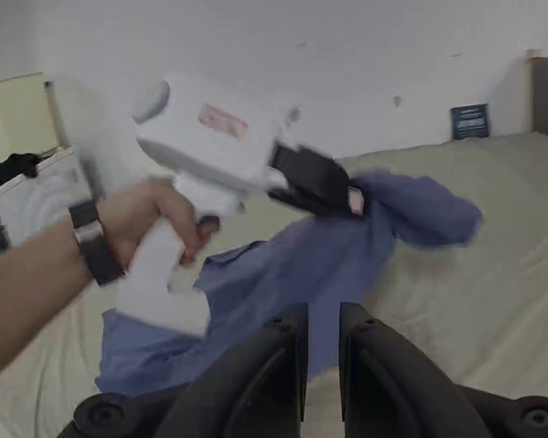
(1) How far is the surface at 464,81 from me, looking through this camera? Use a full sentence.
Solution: From where the picture was taken, the surface at 464,81 is about 33.0 in away.
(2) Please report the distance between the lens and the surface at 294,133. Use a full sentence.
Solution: The distance from the camera to the surface at 294,133 is 43.5 in.
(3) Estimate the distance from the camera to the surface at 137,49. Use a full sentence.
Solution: Seen from the camera, the surface at 137,49 lies at a depth of 41.8 in.
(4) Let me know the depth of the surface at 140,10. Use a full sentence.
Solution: The distance between the lens and the surface at 140,10 is 38.1 in.
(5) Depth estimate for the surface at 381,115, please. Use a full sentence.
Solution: The camera's distance to the surface at 381,115 comes out to 39.1 in.
